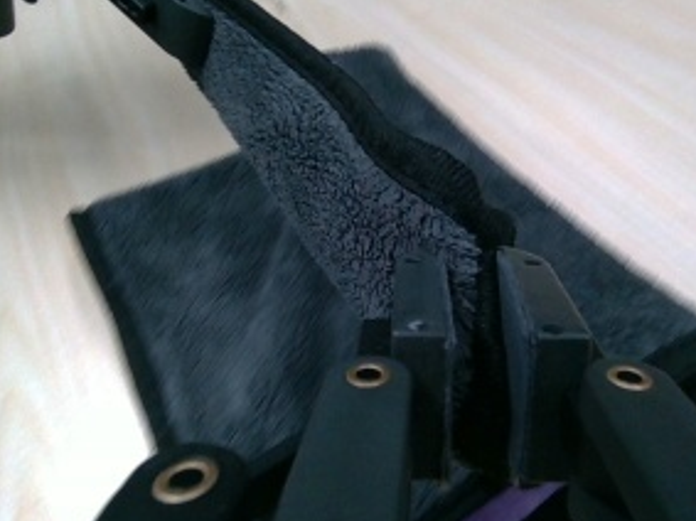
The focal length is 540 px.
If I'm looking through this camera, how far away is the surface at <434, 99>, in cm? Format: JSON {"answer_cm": 27.3}
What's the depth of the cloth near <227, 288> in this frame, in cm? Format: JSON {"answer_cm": 21.2}
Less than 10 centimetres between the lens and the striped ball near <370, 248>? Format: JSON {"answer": null}
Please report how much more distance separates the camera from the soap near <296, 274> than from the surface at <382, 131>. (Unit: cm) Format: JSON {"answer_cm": null}
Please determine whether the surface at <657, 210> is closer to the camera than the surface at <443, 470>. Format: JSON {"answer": false}
